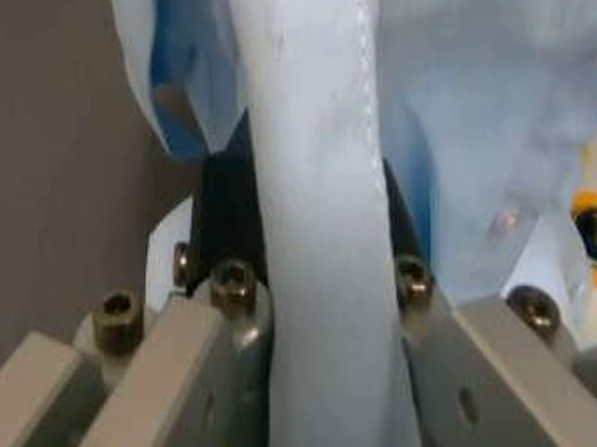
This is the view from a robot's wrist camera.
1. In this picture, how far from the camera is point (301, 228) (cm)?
Around 10.4 cm.
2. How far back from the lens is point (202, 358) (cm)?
I'd estimate 8.3 cm.
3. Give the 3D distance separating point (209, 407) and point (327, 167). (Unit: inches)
It's about 1.5 in.
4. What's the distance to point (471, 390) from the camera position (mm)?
Somewhere near 89 mm.
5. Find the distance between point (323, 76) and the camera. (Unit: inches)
4.0 in or so.
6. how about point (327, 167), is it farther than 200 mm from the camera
No.
